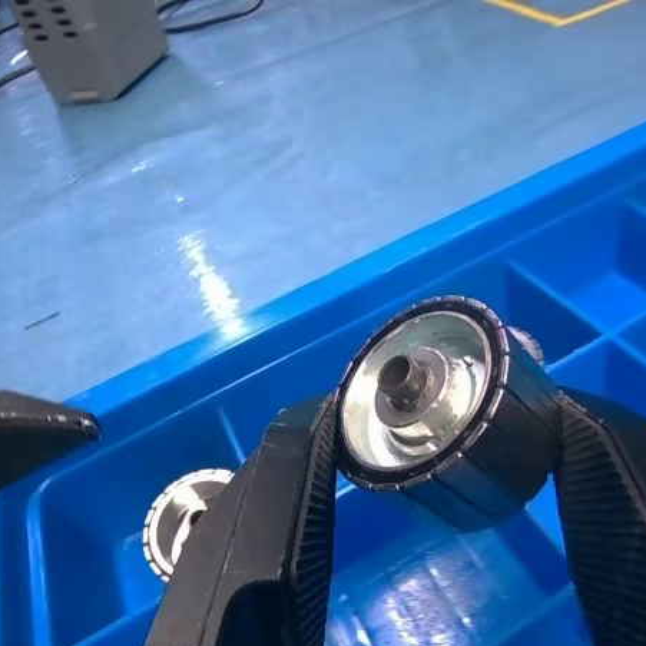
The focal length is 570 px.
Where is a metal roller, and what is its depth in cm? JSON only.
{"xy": [449, 418], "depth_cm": 8.6}
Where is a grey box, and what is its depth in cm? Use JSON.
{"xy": [89, 46], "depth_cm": 48.0}
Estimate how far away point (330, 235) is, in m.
0.31
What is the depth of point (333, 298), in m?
0.17
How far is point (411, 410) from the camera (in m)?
0.09
